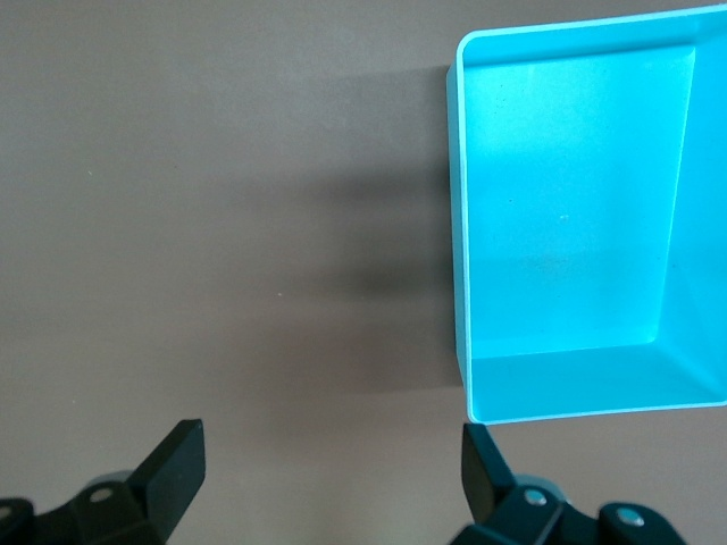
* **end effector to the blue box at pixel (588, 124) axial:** 26.4 cm
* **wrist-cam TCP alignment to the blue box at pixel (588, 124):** Right by 22.2 cm, up by 17.1 cm
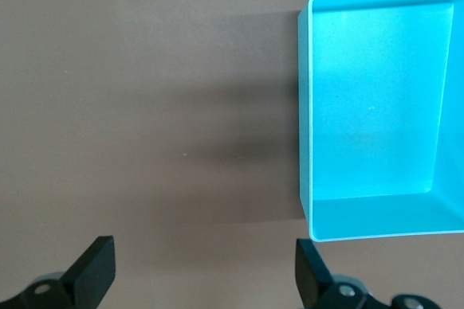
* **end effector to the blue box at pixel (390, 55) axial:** 30.6 cm
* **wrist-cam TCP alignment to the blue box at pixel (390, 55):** Right by 25.3 cm, up by 14.2 cm
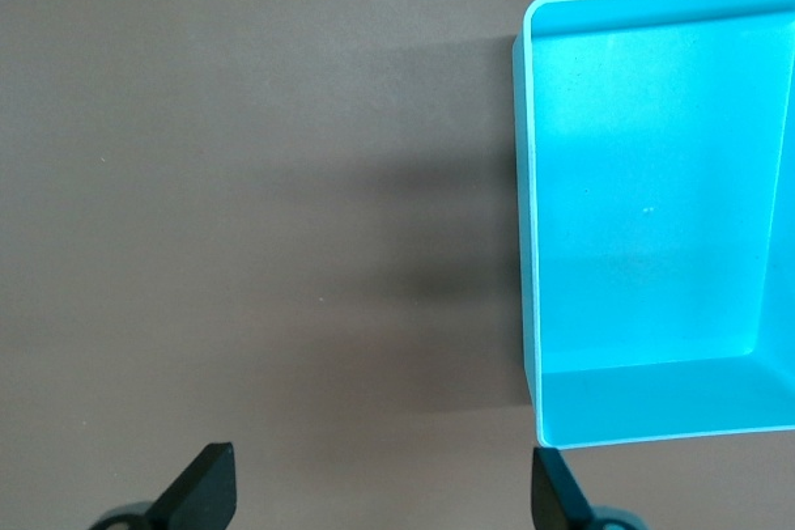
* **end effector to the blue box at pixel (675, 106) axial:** 26.4 cm
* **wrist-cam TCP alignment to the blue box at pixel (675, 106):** Right by 22.0 cm, up by 16.8 cm
